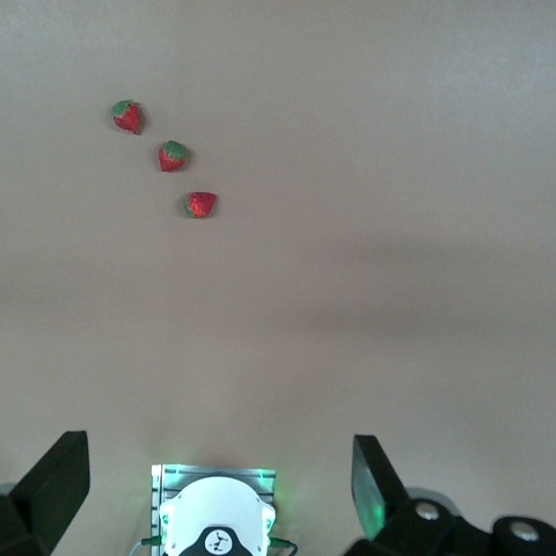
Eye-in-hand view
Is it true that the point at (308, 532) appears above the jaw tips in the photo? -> No.
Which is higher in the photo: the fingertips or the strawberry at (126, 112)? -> The strawberry at (126, 112).
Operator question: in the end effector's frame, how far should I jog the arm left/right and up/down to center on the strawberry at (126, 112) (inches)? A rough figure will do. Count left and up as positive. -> (5, 8)
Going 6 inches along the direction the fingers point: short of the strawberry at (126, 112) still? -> Yes.
